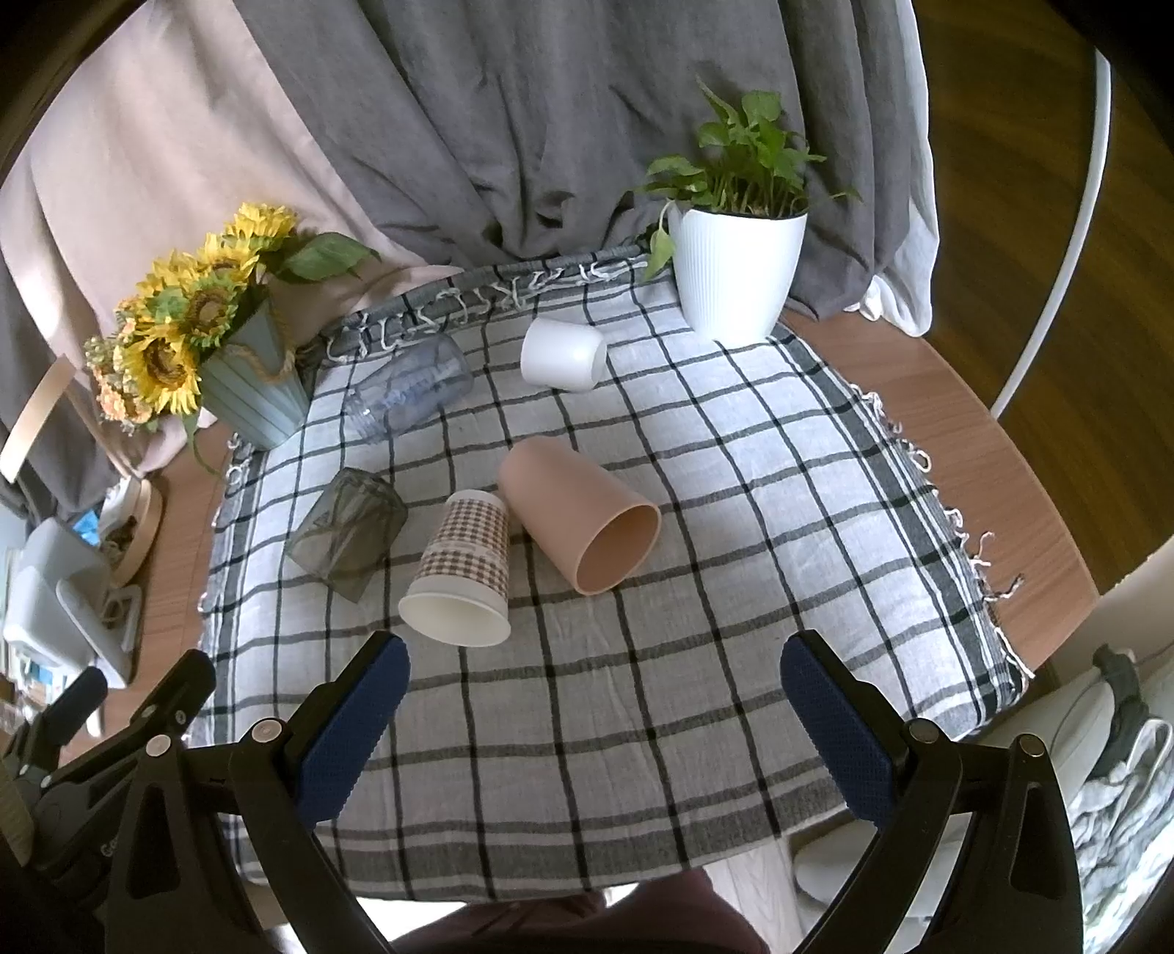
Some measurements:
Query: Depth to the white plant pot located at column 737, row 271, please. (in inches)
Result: Approximately 14.5 in
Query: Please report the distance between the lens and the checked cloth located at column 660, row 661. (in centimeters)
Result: Approximately 28.2 cm
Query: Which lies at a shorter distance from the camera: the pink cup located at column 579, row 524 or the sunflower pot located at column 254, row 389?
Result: The pink cup
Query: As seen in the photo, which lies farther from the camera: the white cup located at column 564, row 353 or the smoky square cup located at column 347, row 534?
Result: The white cup
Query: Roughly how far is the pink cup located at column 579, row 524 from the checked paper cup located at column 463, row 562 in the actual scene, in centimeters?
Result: Approximately 7.5 cm
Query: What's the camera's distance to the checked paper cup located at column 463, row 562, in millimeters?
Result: Approximately 269 mm
